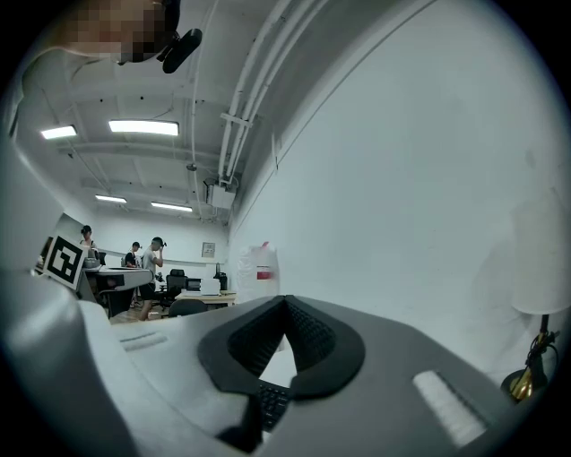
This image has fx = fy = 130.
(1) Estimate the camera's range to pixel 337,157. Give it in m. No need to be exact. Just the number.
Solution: 0.6
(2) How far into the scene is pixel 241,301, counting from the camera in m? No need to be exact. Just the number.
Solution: 0.9
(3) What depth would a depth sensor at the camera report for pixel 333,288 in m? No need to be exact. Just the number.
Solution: 0.6
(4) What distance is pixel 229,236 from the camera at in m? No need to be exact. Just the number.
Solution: 4.5
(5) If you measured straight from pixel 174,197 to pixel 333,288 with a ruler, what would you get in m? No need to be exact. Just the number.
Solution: 4.9
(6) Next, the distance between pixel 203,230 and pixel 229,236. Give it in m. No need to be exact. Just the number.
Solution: 1.2
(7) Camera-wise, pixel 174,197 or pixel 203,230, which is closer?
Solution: pixel 174,197
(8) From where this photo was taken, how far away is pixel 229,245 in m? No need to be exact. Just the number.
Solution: 4.5
